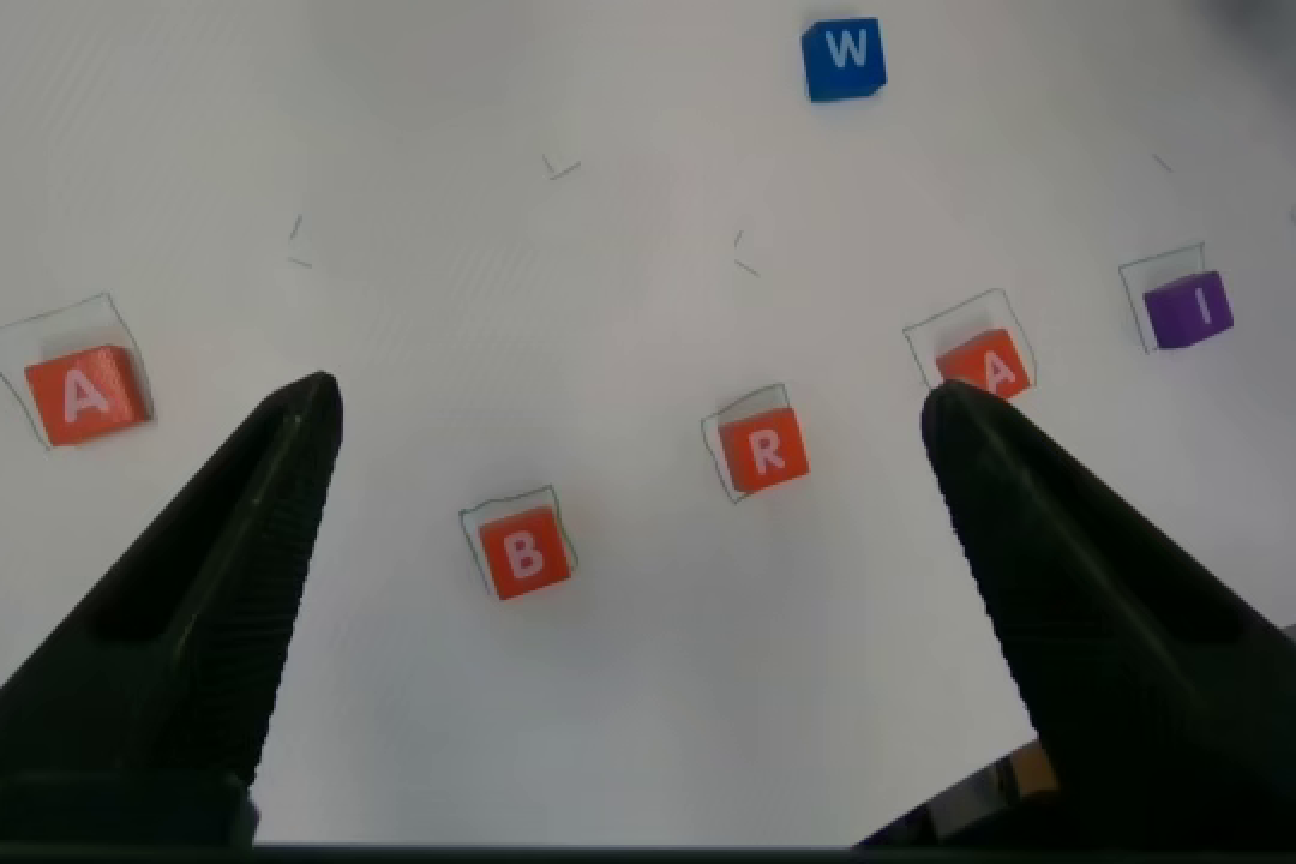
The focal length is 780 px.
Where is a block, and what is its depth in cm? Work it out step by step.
Pixel: (82, 385)
Edges: (74, 353), (99, 435)
Apparent size = sqrt((99 - 74)^2 + (435 - 353)^2) = 86 px
Real size ≈ 3.1 cm
Depth = focal length * real size / apparent size = 780 * 3.1 / 86 = 28.1 cm
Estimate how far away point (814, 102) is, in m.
0.345
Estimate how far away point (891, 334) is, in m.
0.352
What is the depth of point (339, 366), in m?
0.306
